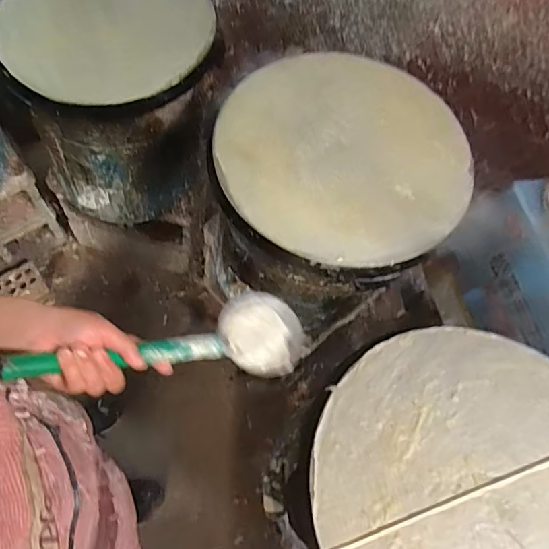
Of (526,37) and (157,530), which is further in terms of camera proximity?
(157,530)

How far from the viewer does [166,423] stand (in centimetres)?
128.0

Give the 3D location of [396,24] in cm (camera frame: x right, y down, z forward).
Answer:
(25.8, -55.4, 109.3)

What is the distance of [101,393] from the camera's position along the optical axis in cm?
42.5

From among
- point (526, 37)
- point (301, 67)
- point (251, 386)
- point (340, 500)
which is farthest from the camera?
point (251, 386)

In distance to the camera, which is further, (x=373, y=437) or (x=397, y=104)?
(x=397, y=104)

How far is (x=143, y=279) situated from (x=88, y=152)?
0.69 m

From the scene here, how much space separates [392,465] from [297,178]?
39.3cm

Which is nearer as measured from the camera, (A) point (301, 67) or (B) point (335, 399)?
(B) point (335, 399)

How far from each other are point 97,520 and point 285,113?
0.61m

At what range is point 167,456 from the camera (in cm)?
126.7

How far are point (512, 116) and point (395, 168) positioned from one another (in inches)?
24.85

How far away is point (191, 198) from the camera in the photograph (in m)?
1.14

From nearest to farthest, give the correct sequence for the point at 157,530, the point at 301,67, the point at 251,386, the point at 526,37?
the point at 301,67 → the point at 526,37 → the point at 157,530 → the point at 251,386

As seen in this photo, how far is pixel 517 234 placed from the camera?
85.3 centimetres

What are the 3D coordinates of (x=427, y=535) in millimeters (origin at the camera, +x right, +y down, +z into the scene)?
(159, 283, 570)

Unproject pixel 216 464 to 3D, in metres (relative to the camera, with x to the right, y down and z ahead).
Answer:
(-0.164, 0.504, 1.279)

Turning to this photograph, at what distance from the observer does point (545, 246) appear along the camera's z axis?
0.82 meters

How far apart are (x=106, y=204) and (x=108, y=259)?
0.54 meters

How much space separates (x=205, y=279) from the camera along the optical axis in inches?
58.49

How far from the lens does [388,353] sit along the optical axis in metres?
0.65

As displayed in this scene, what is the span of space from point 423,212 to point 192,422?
33.84 inches

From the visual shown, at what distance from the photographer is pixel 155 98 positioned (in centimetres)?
75.0
